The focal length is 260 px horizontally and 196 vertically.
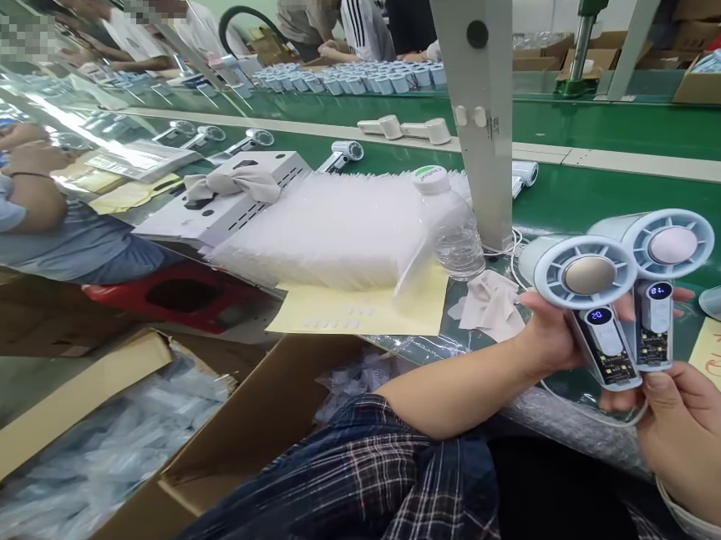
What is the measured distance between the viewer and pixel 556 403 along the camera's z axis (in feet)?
0.729

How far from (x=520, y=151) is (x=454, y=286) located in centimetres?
45.9

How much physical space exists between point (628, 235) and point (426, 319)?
0.959 feet

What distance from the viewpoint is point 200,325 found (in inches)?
74.65

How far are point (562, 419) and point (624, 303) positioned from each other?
20.4cm

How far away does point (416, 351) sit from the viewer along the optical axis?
1.138 feet

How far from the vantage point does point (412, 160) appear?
0.825 metres

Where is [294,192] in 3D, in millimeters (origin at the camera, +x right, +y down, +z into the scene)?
(-96, -164, 499)

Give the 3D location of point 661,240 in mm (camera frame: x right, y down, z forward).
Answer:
(170, -24, 101)

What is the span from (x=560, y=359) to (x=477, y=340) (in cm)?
15.1

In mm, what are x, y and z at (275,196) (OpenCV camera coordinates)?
(-122, -153, 503)

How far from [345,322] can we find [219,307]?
160.7 centimetres

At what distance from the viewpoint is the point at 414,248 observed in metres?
0.308

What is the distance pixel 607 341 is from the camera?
0.123 m

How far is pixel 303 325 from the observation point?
0.474m

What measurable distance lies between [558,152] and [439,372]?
62.5 cm

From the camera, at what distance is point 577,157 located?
436 mm

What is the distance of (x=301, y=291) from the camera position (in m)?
0.521
